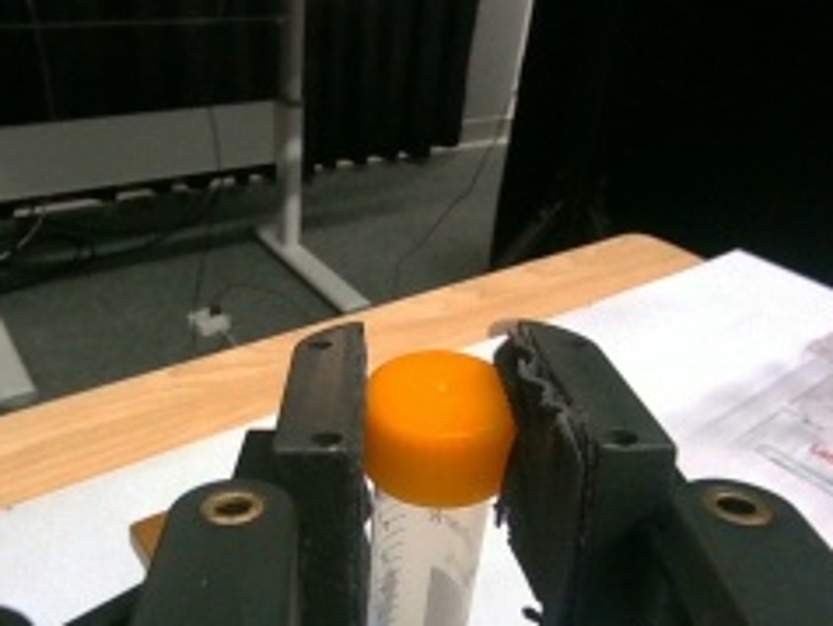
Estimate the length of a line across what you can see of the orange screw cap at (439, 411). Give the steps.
Real span ≈ 2.0 cm
Endpoints: (439, 351), (439, 505)
Span in the image = 505 − 351 = 154 px
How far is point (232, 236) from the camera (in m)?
2.048
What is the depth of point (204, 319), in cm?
165.0
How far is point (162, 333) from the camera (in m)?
1.610
